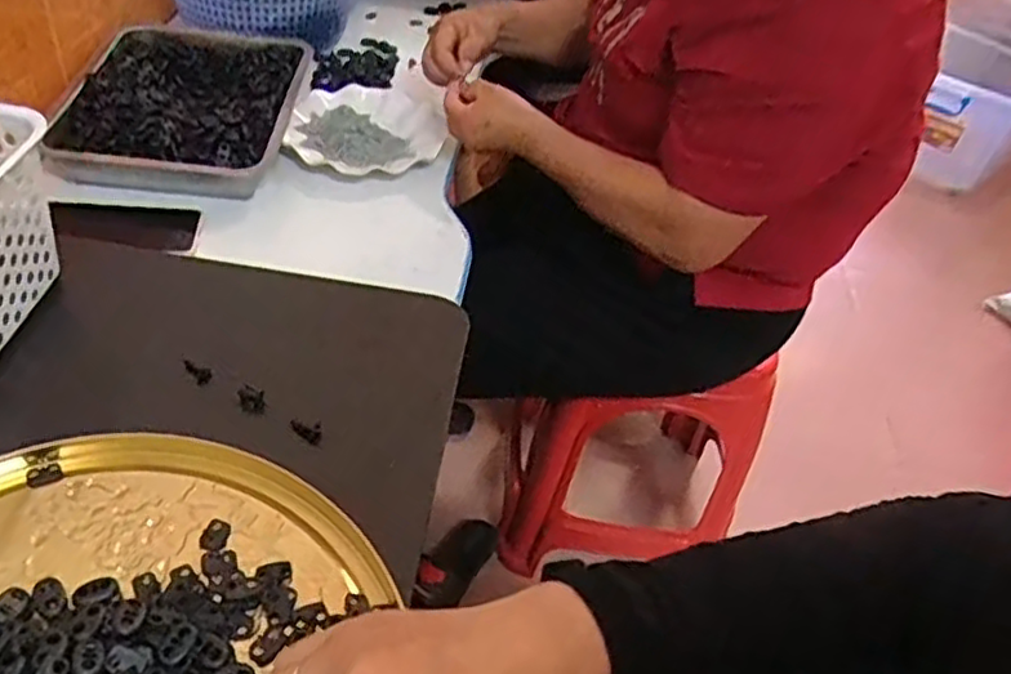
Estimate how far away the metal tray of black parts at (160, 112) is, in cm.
92.2
